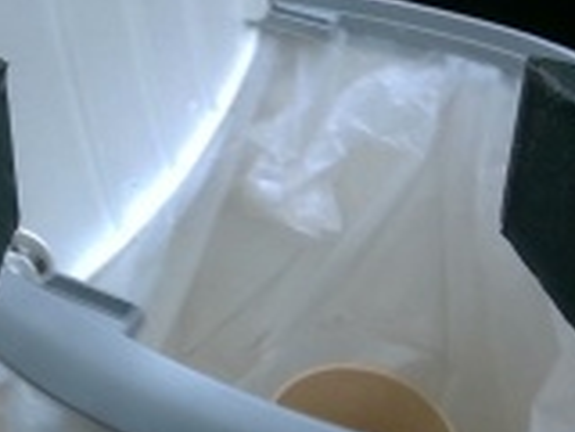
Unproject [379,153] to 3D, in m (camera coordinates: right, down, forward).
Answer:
(0.033, -0.024, 0.292)

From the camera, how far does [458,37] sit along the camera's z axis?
0.27 metres

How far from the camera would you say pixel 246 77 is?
0.898 ft

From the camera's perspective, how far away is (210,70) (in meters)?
0.25

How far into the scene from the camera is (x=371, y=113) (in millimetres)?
288

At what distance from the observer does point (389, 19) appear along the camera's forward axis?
0.903ft

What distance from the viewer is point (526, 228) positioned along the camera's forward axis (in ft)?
0.38

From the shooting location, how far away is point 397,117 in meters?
0.29

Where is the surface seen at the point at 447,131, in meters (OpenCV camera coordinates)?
(0.057, -0.031, 0.285)

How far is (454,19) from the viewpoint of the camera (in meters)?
0.27

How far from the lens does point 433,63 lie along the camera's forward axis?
27.9cm
